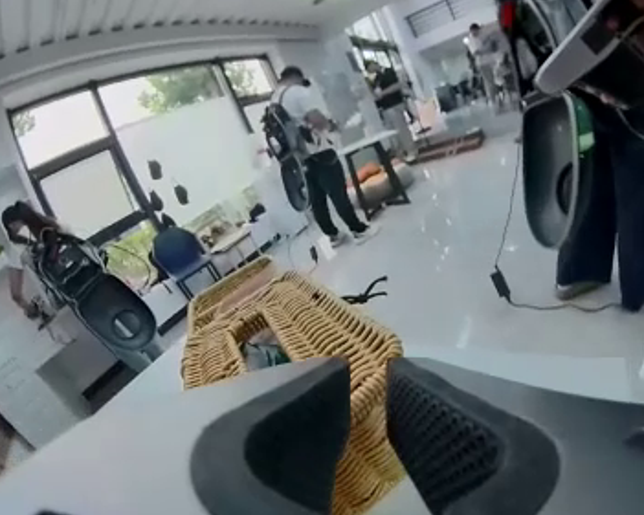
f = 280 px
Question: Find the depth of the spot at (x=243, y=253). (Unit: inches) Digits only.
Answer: 120.3

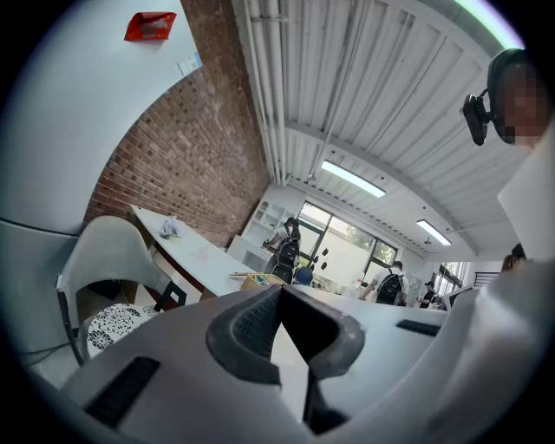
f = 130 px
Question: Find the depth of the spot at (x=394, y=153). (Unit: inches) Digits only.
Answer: 56.3

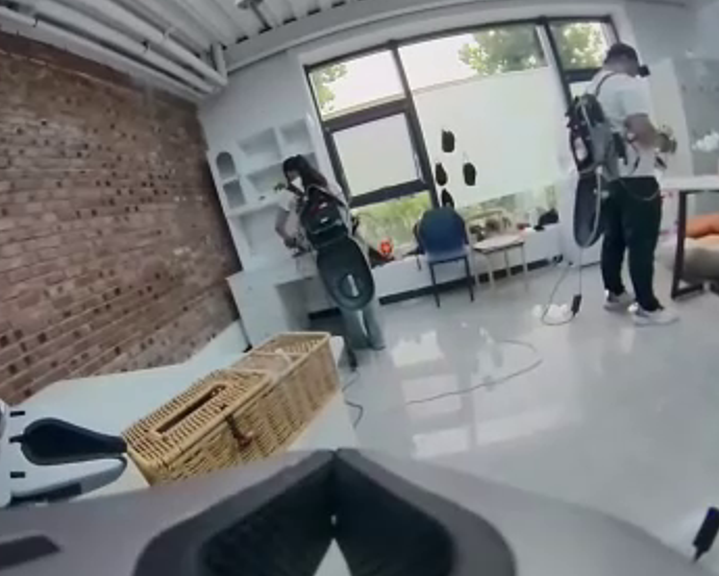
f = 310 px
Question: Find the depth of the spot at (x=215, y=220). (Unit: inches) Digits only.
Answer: 106.8

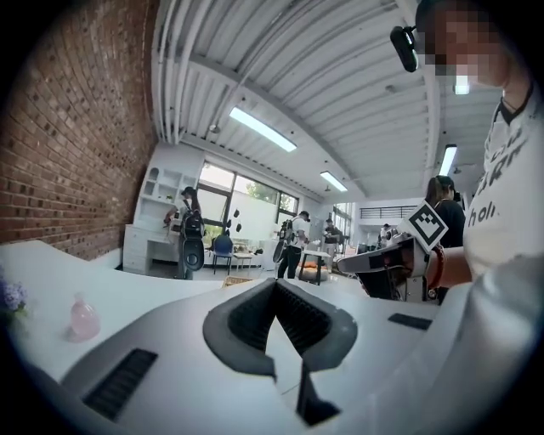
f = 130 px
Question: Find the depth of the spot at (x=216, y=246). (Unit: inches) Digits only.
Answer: 105.7

